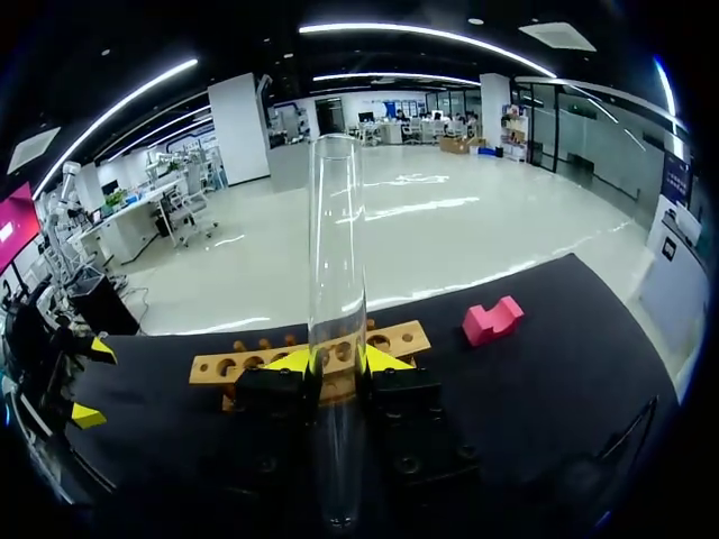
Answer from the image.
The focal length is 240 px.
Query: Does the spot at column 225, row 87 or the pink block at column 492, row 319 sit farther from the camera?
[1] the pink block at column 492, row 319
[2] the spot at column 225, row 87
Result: 2
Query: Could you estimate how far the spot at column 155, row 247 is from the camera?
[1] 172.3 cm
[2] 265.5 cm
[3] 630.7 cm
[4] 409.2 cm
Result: 2
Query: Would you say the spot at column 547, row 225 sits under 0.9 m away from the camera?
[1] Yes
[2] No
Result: 2
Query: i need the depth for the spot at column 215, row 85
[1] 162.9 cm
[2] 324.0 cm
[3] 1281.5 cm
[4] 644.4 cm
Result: 2
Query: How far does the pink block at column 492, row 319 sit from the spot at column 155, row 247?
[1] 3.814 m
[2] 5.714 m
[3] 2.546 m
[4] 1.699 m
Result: 1
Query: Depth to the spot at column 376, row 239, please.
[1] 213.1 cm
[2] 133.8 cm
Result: 1
